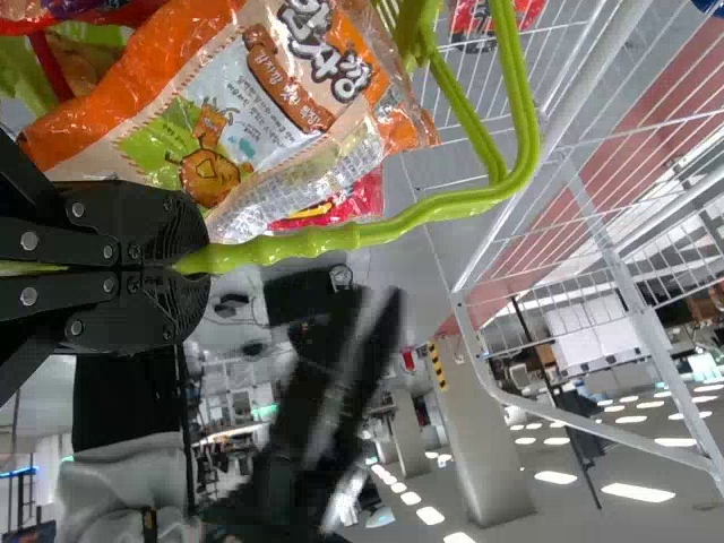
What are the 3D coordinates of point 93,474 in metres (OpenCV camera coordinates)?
(-0.777, 0.602, 1.275)

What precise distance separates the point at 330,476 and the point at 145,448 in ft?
4.489

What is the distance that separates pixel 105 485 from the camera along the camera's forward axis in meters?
1.280

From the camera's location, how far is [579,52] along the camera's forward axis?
0.618m

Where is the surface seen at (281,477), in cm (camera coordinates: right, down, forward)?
(-4.5, 11.9, 24.9)

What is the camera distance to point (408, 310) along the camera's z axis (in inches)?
161.53

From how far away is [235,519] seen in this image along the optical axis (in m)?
0.273

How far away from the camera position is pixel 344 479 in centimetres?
25.2

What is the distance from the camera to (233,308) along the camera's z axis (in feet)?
9.733

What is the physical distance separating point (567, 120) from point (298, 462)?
0.268 metres

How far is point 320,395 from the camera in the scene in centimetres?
23.4

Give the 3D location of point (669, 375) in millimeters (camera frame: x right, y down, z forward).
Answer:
(421, 148, 601)

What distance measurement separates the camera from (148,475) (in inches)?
52.95

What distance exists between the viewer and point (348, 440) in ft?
0.876
